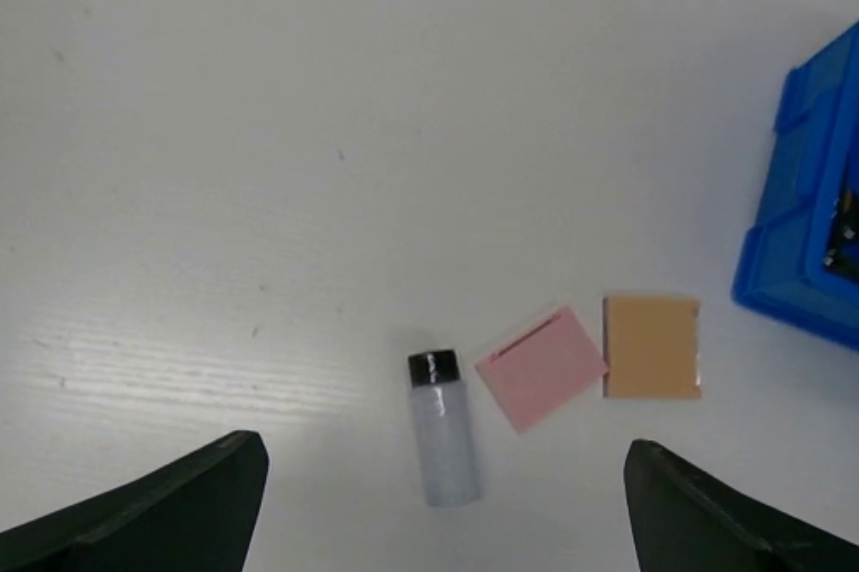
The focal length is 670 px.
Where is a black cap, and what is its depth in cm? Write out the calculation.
Position in the image: (431, 367)
Opposite edges: (411, 371), (456, 364)
Size in pixels = √((456 − 411)² + (371 − 364)²) = 46 px
Actual size ≈ 2.7 cm
Depth = focal length × actual size ÷ size in pixels = 670 × 2.7 ÷ 46 = 39.3 cm
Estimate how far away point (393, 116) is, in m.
0.42
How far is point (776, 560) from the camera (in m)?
0.08
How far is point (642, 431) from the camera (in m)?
0.44
